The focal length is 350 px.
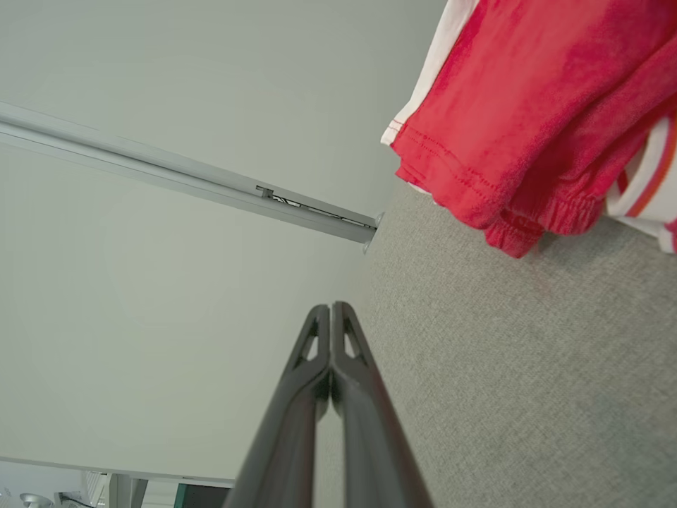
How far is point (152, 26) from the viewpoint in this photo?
22.99 inches

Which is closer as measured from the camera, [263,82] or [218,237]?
[263,82]

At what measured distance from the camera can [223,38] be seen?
605mm

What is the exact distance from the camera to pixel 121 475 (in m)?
0.938

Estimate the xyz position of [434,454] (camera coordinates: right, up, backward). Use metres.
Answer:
(0.059, -0.124, -0.206)

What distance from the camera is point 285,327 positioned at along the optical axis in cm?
83.4

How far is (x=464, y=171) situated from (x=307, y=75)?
55.1cm

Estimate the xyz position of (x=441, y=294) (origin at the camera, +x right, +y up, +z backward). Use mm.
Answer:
(76, -31, -259)

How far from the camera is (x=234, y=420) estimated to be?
92.6 centimetres

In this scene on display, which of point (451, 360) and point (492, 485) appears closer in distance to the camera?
point (492, 485)

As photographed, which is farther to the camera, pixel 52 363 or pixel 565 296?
pixel 52 363

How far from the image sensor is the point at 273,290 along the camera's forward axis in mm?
792

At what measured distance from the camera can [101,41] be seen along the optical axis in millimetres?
580

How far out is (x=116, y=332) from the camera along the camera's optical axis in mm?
781

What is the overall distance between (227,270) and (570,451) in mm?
715

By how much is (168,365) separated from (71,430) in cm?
37.0

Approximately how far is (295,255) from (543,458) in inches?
25.88
